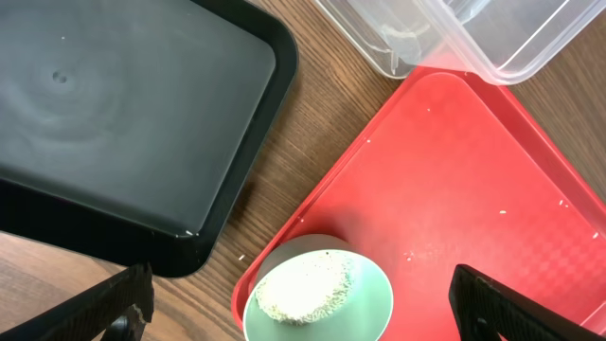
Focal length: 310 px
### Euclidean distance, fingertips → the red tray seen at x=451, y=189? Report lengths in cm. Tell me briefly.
Roughly 22.8 cm.

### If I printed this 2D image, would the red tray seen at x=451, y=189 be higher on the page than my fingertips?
Yes.

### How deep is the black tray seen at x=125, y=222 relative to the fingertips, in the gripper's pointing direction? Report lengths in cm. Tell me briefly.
12.1 cm more.

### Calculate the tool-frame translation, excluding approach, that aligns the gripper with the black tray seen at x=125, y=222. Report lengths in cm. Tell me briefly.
You'd move 13.5 cm left and 6.5 cm down.

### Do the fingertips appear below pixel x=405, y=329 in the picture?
No.

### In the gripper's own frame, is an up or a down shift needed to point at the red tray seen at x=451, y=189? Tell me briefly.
Move the gripper down.

